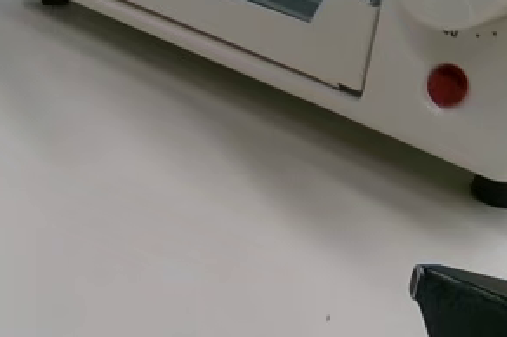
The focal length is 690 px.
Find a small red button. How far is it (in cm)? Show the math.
Position in the image: (447, 85)
Opposite edges: (447, 65), (447, 108)
Apparent size = 108 − 65 = 43 px
Physical size ≈ 1.3 cm
Depth = focal length × physical size ÷ apparent size = 690 × 1.3 ÷ 43 = 20.9 cm
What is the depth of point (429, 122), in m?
0.216
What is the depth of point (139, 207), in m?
0.233
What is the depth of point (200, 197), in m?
0.239
